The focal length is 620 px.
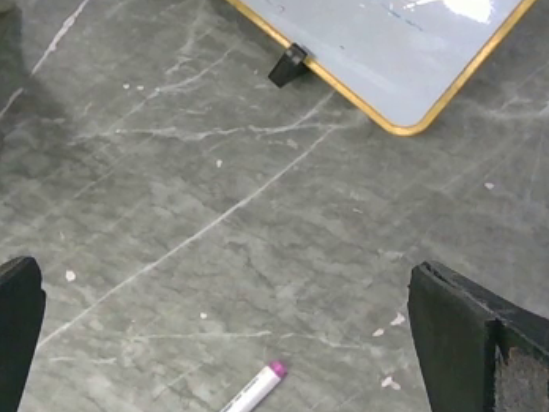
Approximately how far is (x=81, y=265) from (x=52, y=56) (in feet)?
0.541

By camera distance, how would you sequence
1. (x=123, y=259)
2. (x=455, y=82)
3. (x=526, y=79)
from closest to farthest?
(x=455, y=82), (x=123, y=259), (x=526, y=79)

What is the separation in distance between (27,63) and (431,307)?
0.419 meters

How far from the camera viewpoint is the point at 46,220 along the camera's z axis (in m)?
0.438

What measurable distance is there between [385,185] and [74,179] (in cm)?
22.3

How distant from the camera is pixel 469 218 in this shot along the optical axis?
43.7 cm

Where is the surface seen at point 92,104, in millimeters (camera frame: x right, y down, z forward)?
(-136, -75, 457)

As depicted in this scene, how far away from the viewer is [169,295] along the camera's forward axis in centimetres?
42.6

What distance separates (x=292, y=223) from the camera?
437 millimetres

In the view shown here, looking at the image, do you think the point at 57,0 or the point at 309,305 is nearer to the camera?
the point at 309,305

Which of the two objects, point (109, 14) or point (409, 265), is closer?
point (409, 265)

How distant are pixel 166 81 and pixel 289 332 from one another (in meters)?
0.204

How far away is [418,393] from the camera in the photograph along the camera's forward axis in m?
0.411

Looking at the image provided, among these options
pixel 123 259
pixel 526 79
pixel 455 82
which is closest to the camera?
pixel 455 82

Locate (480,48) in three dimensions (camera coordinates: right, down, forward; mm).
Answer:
(130, -99, 394)

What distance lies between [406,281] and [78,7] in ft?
1.060

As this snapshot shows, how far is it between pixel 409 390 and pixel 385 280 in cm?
7.3

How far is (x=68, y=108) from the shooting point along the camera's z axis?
1.500 feet

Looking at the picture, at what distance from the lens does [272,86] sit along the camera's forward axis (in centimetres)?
45.9

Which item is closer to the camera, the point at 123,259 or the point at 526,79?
the point at 123,259

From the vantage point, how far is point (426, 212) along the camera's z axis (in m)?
0.438

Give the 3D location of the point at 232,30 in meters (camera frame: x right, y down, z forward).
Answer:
(-0.032, -0.133, 0.470)

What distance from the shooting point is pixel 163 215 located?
0.438 meters
